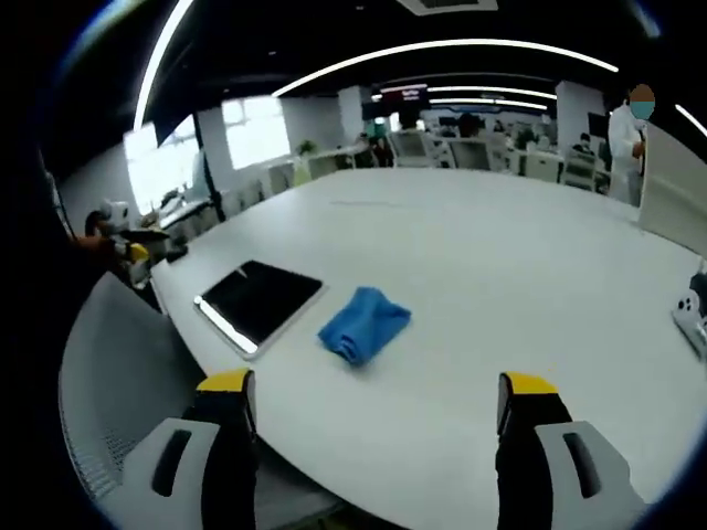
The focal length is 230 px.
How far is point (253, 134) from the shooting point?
361.5 cm

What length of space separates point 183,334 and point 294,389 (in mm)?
239

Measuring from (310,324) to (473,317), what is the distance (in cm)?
19.6

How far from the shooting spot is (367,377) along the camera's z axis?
20.7 centimetres

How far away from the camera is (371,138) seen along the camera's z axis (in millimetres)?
3833

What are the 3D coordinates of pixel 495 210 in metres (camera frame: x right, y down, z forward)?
(0.330, -0.150, 0.508)

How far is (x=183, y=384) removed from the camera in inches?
7.88

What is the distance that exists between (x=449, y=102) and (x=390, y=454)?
15.779 ft

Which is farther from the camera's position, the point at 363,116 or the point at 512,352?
the point at 363,116

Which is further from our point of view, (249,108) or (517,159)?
(249,108)

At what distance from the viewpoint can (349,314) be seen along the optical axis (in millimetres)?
248

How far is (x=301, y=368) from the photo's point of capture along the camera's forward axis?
0.224m

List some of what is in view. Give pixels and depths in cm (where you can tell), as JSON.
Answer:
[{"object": "cleaning cloth", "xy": [365, 322], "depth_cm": 22.7}, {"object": "table", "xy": [530, 276], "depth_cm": 28.4}, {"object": "mirror", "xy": [259, 301]}]

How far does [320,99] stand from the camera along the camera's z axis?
4499mm

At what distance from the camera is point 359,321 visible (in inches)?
8.98

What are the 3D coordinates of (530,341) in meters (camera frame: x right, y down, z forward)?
(0.181, 0.078, 0.198)

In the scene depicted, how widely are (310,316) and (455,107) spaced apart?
4666mm

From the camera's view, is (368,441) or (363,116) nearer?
(368,441)
